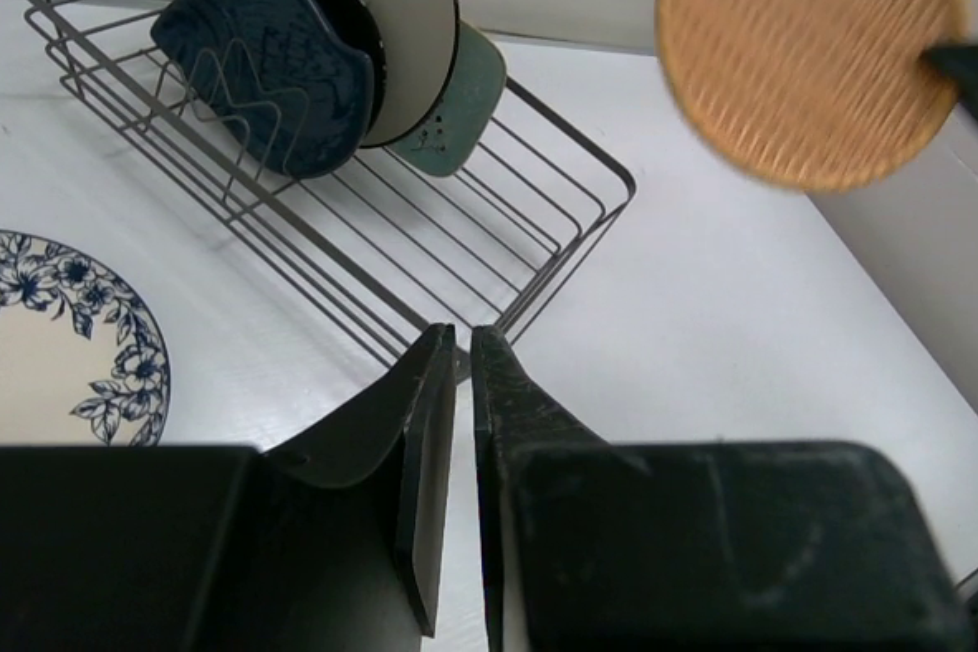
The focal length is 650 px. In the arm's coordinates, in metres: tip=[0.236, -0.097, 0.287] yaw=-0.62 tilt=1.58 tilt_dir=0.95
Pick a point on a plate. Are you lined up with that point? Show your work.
Plate: pixel (60, 358)
Going straight down, the gripper lands at: (281, 601)
Error right in the image ≈ -0.151 m
Error up in the image ≈ 0.115 m
Image right, in the arm's axes = (cos(yaw), sin(yaw)) = (cos(-0.62), sin(-0.62)) = (0.814, -0.581)
Image up, in the arm's axes = (-sin(yaw), cos(yaw)) = (0.581, 0.814)
Move = error right × image right + error up × image up = -0.151 × (0.814, -0.581) + 0.115 × (0.581, 0.814) = (-0.056, 0.181) m
Target = tip + move = (0.236, -0.097) + (-0.056, 0.181) = (0.180, 0.084) m
Distance to move = √((-0.056)² + 0.181²) = 0.189 m
Lined up (within 0.02 m)? 0.189 ≥ 0.02, so no
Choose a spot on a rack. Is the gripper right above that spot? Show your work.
Rack: pixel (394, 250)
Going straight down, the gripper lands at: (281, 601)
Error right in the image ≈ 0.039 m
Error up in the image ≈ 0.260 m
Image right, in the arm's axes = (cos(yaw), sin(yaw)) = (cos(-0.62), sin(-0.62)) = (0.814, -0.581)
Image up, in the arm's axes = (-sin(yaw), cos(yaw)) = (0.581, 0.814)
Move = error right × image right + error up × image up = 0.039 × (0.814, -0.581) + 0.260 × (0.581, 0.814) = (0.183, 0.189) m
Target = tip + move = (0.236, -0.097) + (0.183, 0.189) = (0.419, 0.092) m
Distance to move = √(0.183² + 0.189²) = 0.263 m
Lined up (within 0.02 m)? 0.263 ≥ 0.02, so no
